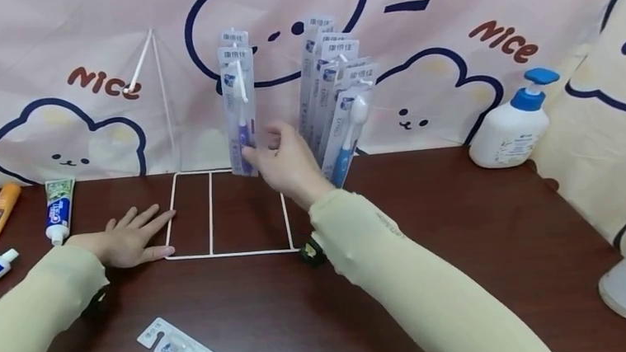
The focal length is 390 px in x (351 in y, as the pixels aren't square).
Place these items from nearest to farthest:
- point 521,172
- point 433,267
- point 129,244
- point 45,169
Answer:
point 433,267 < point 129,244 < point 45,169 < point 521,172

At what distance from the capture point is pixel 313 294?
0.537 m

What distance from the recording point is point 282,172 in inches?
17.58

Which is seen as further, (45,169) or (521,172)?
(521,172)

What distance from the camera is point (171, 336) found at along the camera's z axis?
1.488 feet

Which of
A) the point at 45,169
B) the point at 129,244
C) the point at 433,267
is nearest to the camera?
the point at 433,267

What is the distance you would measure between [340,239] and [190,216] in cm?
31.0

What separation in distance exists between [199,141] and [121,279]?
301mm

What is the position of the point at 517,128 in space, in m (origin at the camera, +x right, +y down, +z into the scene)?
(0.319, -0.083, 0.705)

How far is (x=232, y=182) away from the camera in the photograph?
2.271 ft

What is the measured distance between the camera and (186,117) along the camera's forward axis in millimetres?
645

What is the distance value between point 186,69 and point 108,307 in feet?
1.297

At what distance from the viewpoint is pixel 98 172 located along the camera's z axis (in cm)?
65.6

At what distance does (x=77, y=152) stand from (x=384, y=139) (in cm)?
55.4

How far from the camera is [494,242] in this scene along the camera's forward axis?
25.06 inches

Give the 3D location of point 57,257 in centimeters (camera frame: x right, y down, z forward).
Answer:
(-28.4, 10.2, 39.5)

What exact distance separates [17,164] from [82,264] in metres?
0.320

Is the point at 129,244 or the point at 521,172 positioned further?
the point at 521,172

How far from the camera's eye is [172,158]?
0.682m

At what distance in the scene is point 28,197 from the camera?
0.619 m

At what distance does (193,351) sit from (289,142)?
299mm

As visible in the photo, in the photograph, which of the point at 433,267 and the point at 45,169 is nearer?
the point at 433,267

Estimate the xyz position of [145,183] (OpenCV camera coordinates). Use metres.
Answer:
(-0.304, 0.014, 0.679)
